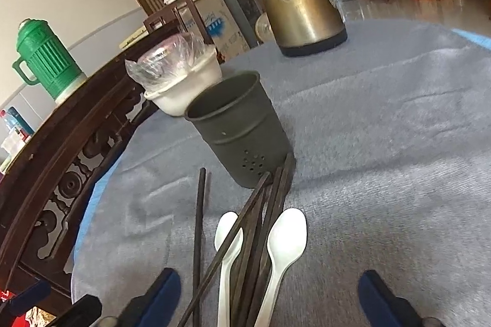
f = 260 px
Prompt: Which side of the grey cloth @ (444, 172) would you tap to send it toward the middle of the picture, right or left?
[A] right
[B] left
Response: A

Prompt: Which vertical edge of the frame is the closest one to the grey cloth @ (444, 172), left or right?
[A] right
[B] left
Response: A

